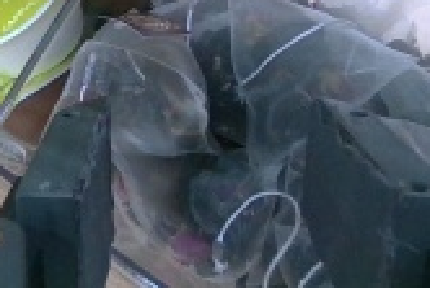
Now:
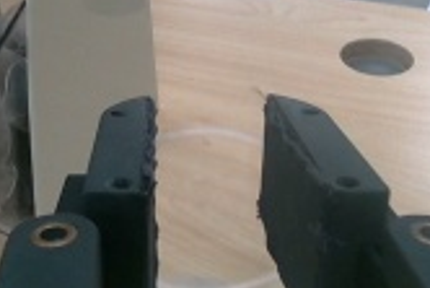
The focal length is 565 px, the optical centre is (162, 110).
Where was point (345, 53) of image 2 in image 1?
out of view
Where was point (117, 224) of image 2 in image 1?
on the gripper
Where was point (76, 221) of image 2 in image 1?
on the gripper
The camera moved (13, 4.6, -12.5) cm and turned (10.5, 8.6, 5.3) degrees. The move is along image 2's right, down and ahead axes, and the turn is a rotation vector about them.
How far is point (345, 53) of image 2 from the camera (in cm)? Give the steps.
In image 1: out of view, so can't triangulate
Depth ~ 41.2 cm
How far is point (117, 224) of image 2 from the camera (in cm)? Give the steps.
In image 1: it moves with the camera, so can't triangulate
Depth ~ 7.7 cm
